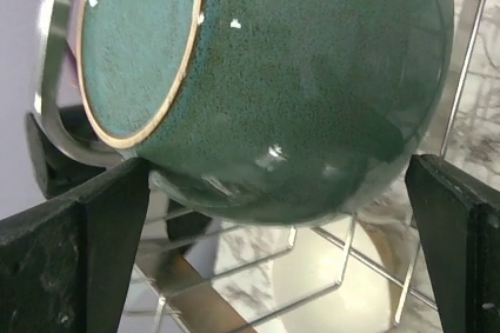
Robot, how far forward along the gripper's axis is the teal bowl at <267, 20> from your fingertips? In mm, please. Reply in plain English.
About 11 mm.
Could you tell me how far to the left or right the teal bowl at <267, 20> is from the fingers? In mm, please. Reply in plain English.
That's 2 mm to the left.
